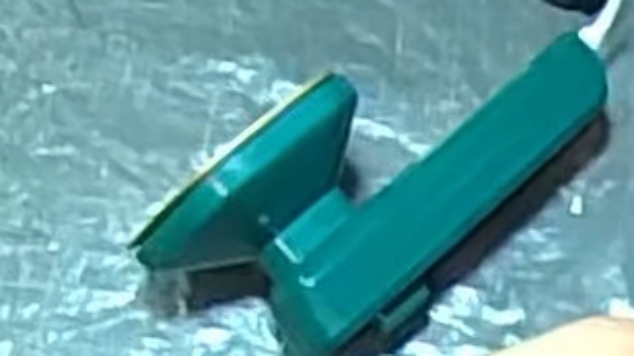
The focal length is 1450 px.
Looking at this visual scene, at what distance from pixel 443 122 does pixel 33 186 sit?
0.561 feet

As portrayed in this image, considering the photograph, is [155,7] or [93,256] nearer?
[93,256]

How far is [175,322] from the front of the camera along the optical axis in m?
0.568

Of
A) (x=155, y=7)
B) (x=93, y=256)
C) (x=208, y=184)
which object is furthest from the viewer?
(x=155, y=7)

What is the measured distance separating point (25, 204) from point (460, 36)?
0.196 meters

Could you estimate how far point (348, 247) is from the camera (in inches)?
21.17

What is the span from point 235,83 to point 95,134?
0.205 ft

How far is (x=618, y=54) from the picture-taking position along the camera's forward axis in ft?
2.015

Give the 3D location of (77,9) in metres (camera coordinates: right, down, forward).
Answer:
(-0.106, -0.074, 0.640)

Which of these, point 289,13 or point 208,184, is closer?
point 208,184

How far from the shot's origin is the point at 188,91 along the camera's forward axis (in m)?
0.617

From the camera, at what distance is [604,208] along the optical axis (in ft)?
1.905

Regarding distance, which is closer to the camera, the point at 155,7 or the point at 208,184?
the point at 208,184

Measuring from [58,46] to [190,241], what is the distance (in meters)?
0.145

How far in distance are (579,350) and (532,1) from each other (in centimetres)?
41.7

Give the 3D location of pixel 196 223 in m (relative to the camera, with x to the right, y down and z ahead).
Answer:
(-0.043, 0.016, 0.526)

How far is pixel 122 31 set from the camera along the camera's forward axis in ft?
2.079

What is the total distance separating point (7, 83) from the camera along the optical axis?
0.623 metres

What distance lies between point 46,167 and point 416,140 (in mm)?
153

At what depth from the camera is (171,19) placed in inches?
25.04

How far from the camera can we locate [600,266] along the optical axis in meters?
0.568

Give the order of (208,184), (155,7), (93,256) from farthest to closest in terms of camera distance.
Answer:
(155,7) → (93,256) → (208,184)

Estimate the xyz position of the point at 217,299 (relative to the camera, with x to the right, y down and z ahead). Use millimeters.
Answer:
(-39, 47, 571)
